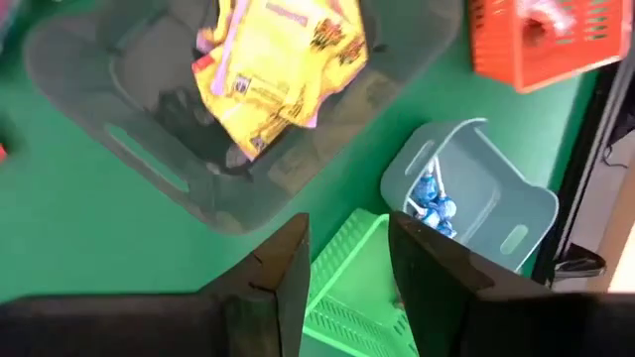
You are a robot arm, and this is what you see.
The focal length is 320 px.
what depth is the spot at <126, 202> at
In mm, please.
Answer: Around 239 millimeters
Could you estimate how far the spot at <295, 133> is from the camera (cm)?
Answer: Around 25.4 centimeters
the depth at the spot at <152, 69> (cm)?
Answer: Around 21.9 centimeters
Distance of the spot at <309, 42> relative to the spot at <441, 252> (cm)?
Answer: Around 15.3 centimeters
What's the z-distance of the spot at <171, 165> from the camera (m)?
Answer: Around 0.203 meters
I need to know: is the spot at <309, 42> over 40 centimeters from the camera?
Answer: No
